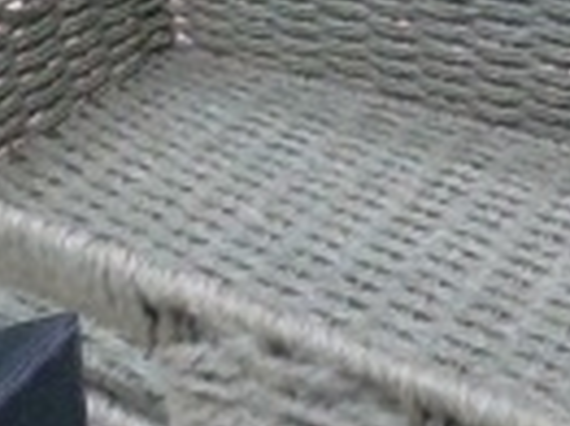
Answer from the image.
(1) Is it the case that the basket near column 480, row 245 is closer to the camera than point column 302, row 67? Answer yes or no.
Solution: yes
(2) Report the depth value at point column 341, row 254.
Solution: roughly 36.1 cm
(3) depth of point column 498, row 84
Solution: roughly 40.8 cm
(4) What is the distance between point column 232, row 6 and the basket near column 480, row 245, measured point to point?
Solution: roughly 19.1 cm
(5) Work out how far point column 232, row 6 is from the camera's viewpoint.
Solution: roughly 47.6 cm
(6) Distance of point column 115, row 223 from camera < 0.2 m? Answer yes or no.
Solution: no
